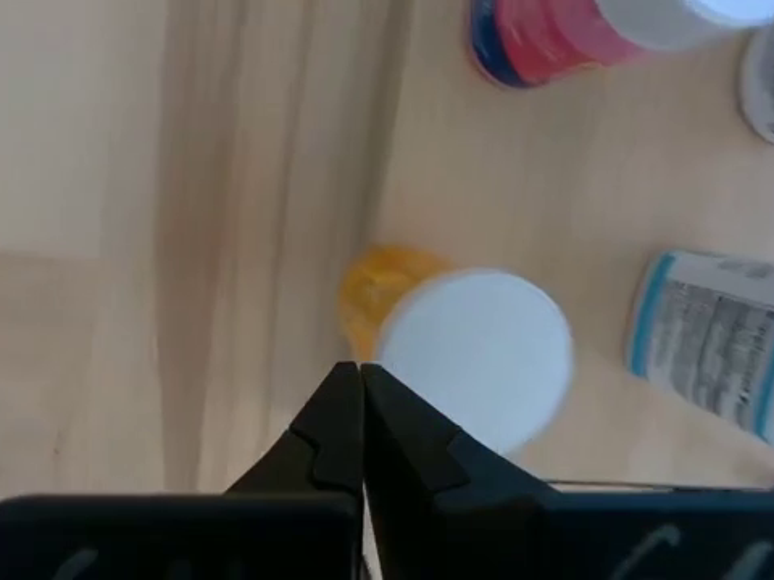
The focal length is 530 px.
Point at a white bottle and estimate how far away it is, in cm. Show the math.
Position in the image: (731, 329)
Opposite edges: (727, 418), (751, 259)
Span in pixels = √((751 - 727)² + (418 - 259)²) = 161 px
Real span ≈ 4.9 cm
Distance = focal length · real span / span in pixels = 530 · 4.9 / 161 = 16.1 cm
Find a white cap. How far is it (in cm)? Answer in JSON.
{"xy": [476, 339], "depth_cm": 11.2}
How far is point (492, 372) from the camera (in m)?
0.12
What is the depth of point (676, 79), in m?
0.18
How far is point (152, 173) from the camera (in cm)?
20.0
